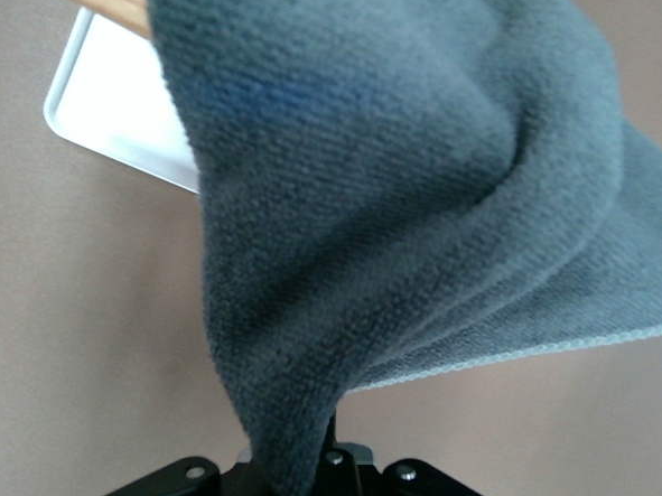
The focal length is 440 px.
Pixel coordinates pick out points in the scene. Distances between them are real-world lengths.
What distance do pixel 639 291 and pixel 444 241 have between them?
0.240ft

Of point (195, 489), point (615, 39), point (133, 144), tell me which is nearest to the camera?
point (195, 489)

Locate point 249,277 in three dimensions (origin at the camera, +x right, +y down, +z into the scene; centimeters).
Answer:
(-2.2, 0.8, 11.9)

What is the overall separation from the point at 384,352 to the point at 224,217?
56 millimetres

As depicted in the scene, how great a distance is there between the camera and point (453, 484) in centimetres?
10.3

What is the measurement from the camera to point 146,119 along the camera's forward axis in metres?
0.18

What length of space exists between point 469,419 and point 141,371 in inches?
8.19

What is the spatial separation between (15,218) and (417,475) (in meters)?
0.18

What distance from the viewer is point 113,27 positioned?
16.8 centimetres

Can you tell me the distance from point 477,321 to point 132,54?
0.535 feet

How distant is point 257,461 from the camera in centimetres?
10.9

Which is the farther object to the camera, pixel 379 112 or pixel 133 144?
pixel 133 144

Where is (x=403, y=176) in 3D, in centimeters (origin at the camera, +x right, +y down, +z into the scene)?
(1.9, -1.8, 11.2)

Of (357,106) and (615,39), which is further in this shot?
(615,39)

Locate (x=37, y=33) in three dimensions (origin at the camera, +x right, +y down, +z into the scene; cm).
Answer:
(-11.0, -8.1, 16.7)

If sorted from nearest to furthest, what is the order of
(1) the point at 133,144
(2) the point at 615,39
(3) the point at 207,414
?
1. (1) the point at 133,144
2. (3) the point at 207,414
3. (2) the point at 615,39

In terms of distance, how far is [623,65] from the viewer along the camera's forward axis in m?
0.27

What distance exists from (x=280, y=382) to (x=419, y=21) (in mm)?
102

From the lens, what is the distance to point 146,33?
84mm

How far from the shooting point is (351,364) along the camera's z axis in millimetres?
114

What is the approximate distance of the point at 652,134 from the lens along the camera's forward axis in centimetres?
29.0

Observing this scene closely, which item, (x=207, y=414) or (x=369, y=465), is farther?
(x=207, y=414)

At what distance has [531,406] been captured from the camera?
12.00 inches
